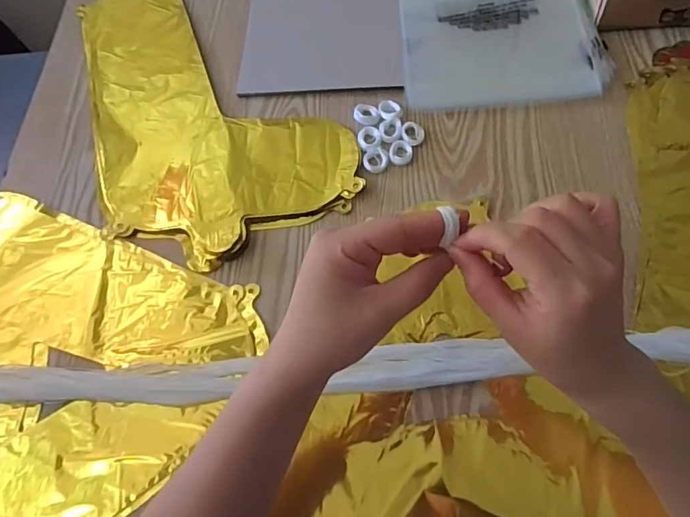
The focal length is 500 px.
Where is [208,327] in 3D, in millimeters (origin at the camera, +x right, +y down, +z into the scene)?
(-118, 59, 469)

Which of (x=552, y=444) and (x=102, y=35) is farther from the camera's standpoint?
(x=102, y=35)

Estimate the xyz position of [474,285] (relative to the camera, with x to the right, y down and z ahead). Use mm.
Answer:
(67, 13, 256)

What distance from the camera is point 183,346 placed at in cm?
46.4

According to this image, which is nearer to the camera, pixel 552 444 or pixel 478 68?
pixel 552 444

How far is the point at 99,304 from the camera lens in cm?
49.7

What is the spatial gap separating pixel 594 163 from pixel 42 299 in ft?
1.773

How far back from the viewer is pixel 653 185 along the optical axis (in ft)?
1.479

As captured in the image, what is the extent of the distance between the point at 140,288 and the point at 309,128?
229mm

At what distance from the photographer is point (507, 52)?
0.532m

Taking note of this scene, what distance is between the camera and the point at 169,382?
1.485 ft

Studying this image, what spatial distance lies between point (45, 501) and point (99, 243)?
22.2 cm

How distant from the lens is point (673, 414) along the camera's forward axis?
0.259 m

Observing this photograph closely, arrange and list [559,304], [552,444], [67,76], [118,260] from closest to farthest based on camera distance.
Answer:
1. [559,304]
2. [552,444]
3. [118,260]
4. [67,76]

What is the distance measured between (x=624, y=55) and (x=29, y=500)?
27.37 inches

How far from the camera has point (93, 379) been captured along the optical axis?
0.469 m

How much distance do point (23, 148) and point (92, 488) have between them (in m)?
0.375

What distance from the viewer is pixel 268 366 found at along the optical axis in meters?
0.278

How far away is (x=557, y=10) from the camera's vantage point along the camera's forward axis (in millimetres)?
540

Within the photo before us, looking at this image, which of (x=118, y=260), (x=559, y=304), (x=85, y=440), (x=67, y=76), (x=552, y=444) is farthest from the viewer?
(x=67, y=76)

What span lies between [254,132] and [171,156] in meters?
0.090

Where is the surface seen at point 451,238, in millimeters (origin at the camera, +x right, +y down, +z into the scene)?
(57, -11, 260)
